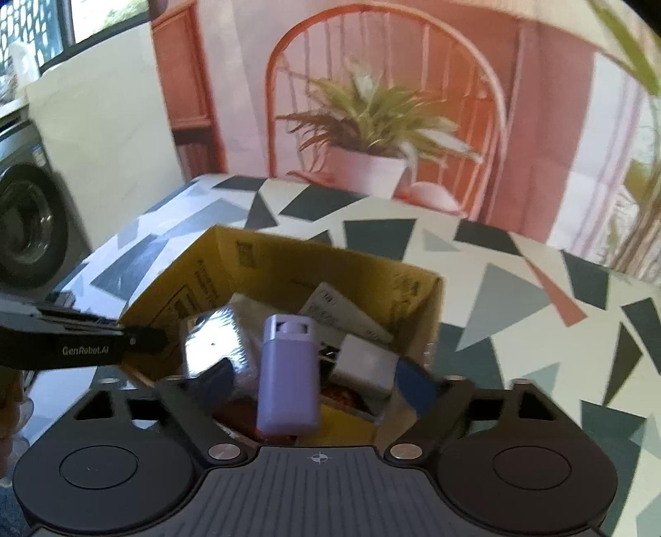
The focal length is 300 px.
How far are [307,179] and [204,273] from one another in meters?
0.38

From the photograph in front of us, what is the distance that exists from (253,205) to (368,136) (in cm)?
22.8

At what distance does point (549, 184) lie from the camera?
0.35m

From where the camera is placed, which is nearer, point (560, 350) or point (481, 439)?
point (481, 439)

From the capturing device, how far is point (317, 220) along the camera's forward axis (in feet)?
1.53

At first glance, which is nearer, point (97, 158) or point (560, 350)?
point (560, 350)

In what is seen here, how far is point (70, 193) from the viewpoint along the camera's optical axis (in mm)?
1078

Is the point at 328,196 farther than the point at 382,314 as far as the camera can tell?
Yes

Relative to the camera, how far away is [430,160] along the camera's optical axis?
43.3 centimetres

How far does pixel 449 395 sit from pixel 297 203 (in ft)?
1.55

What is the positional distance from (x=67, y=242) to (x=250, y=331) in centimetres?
136.8

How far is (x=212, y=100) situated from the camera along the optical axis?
54.8 cm

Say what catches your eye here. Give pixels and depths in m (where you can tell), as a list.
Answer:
- washing machine [24, 223]
- silver-wrapped pack [219, 343]: 0.231 m
- lilac bottle [289, 371]: 0.205 m

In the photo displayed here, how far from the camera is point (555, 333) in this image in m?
0.28

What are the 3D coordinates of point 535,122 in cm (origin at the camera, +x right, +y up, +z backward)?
(30.2, 22.9, -29.9)

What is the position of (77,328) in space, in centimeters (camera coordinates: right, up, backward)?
(-13.0, -2.1, -13.2)

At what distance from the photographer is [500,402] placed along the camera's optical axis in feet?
0.24

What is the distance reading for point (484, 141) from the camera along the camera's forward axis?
36.4 centimetres
